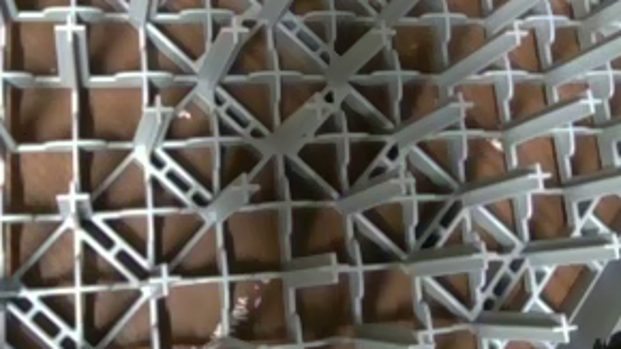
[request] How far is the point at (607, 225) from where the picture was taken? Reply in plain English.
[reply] The point at (607, 225) has a depth from the camera of 468 mm.
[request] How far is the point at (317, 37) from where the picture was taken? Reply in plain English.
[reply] The point at (317, 37) has a depth from the camera of 427 mm.
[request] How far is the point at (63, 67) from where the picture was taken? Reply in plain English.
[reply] The point at (63, 67) has a depth from the camera of 372 mm.
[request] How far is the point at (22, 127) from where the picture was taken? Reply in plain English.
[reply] The point at (22, 127) has a depth from the camera of 375 mm.
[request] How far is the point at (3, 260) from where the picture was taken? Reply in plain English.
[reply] The point at (3, 260) has a depth from the camera of 357 mm.
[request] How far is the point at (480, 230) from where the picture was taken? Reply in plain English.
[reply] The point at (480, 230) has a depth from the camera of 439 mm.
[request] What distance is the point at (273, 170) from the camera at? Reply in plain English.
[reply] The depth of the point at (273, 170) is 407 mm.
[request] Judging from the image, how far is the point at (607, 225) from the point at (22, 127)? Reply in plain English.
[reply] The distance of the point at (607, 225) from the point at (22, 127) is about 369 mm.
